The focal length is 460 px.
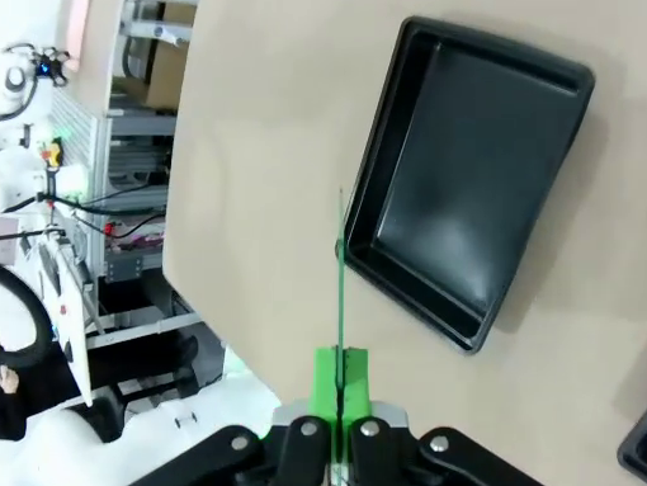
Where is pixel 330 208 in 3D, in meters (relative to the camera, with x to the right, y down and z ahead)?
(0.006, -0.030, 0.397)

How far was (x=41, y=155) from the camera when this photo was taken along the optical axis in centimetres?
173.0

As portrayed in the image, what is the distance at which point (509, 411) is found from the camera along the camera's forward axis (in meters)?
0.29

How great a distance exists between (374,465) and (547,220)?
22.3cm

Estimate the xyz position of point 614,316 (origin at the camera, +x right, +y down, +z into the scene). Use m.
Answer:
(0.176, 0.044, 0.232)

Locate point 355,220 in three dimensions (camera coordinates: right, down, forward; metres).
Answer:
(0.024, -0.017, 0.342)

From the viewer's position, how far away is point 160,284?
91.69 inches

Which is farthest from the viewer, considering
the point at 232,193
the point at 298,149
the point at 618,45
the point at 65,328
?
the point at 65,328

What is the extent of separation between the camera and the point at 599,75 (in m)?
0.22

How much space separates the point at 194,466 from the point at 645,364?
0.843ft

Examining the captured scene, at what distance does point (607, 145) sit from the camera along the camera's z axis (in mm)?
226

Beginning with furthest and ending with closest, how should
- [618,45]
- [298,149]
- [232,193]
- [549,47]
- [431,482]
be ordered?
1. [232,193]
2. [298,149]
3. [549,47]
4. [618,45]
5. [431,482]

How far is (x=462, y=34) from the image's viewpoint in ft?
0.83

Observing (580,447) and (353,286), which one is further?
(353,286)

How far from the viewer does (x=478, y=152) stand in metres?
0.29

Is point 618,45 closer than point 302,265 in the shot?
Yes

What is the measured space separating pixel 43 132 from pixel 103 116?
0.95 meters

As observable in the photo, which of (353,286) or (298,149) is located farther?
(298,149)

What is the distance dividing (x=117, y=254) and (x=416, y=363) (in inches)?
61.72

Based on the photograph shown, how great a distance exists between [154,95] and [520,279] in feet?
5.10

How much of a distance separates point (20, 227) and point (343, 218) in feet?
7.59

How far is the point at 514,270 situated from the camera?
0.25 metres

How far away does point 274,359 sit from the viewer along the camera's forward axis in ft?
1.58
